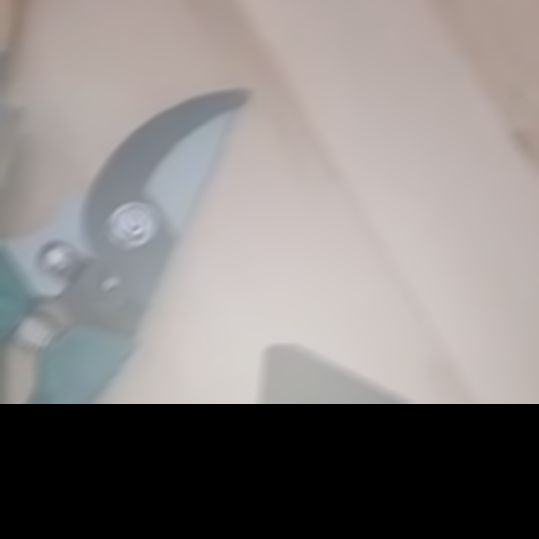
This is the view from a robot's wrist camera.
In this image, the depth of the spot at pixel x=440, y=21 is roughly 25.7 cm.
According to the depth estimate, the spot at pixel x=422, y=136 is 24.9 cm from the camera.
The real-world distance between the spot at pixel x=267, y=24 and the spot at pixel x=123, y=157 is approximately 5.8 cm.
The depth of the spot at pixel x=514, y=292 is 24.4 cm.
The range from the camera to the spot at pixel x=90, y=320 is 21.6 cm.
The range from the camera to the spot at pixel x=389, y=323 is 23.7 cm.
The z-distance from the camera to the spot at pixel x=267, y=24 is 24.9 cm.
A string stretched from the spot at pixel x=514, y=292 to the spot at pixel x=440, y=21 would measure 7.9 cm.
